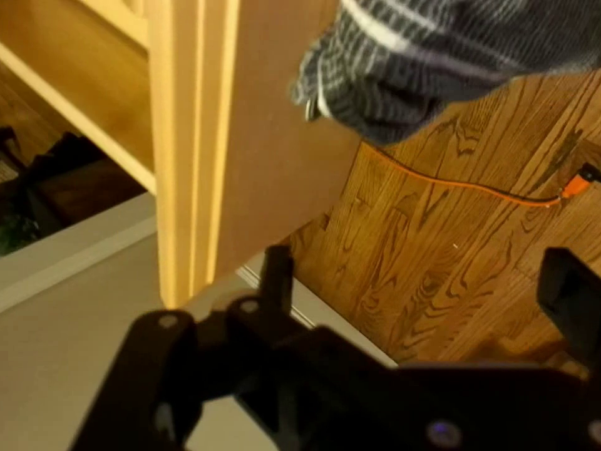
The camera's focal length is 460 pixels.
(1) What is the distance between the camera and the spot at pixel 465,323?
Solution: 51.3 in
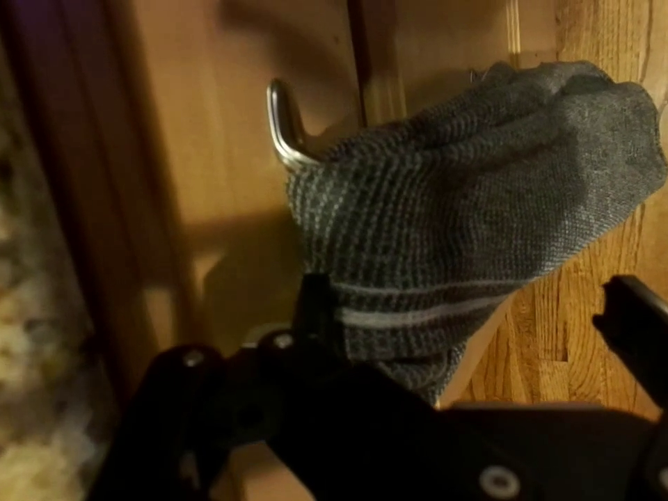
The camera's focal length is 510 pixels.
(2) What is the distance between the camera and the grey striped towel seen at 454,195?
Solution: 7.3 in
